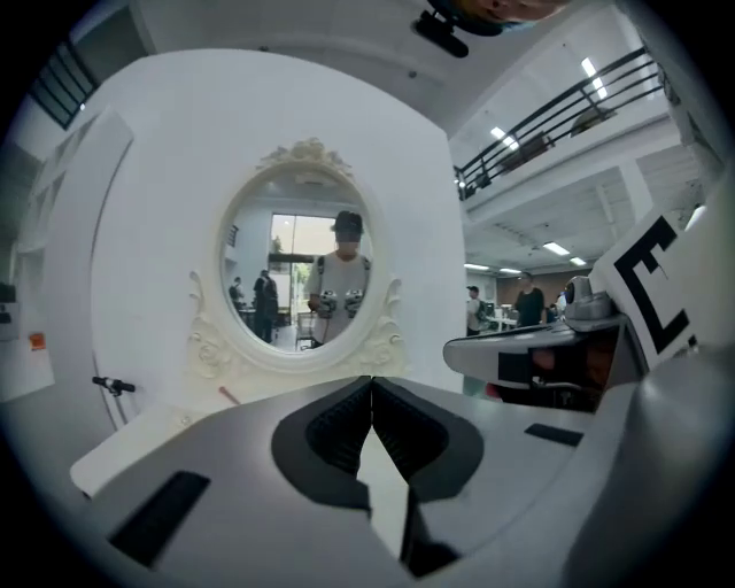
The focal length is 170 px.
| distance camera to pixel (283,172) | 45.4 centimetres |
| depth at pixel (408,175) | 58.1 centimetres |
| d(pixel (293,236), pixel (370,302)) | 31.1 centimetres |
